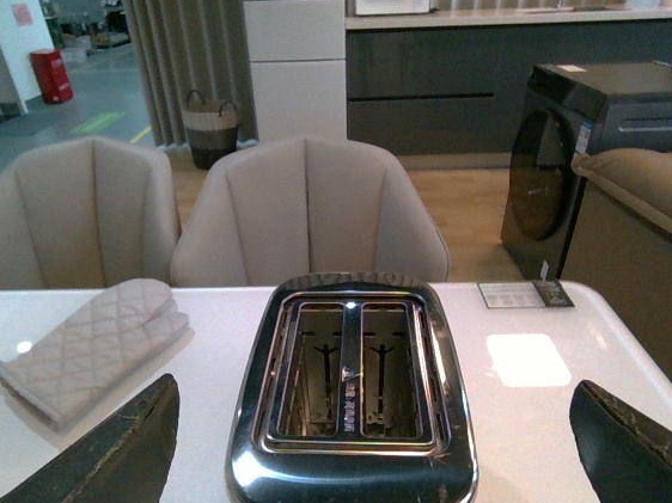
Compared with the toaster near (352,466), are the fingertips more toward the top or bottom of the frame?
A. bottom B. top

B. top

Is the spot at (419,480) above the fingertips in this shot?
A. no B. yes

A. no

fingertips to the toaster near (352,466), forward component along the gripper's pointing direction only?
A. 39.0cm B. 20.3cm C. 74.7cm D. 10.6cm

D. 10.6cm

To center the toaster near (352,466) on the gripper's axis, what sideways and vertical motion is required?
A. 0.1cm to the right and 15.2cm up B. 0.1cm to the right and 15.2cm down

B. 0.1cm to the right and 15.2cm down

